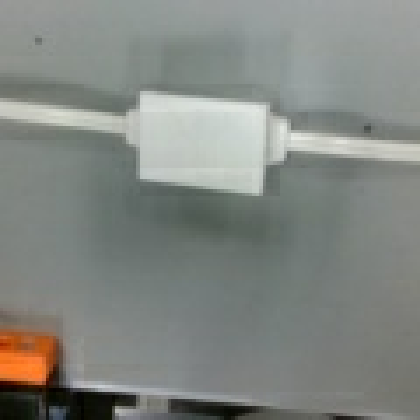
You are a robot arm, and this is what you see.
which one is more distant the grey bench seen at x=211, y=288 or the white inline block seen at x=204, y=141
That would be the grey bench.

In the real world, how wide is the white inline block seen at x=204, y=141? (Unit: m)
I'd say 0.030 meters.

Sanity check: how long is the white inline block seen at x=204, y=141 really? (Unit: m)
I'd guess 0.043 meters.

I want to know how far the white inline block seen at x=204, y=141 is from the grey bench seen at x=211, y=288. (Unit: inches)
It comes to 2.9 inches.

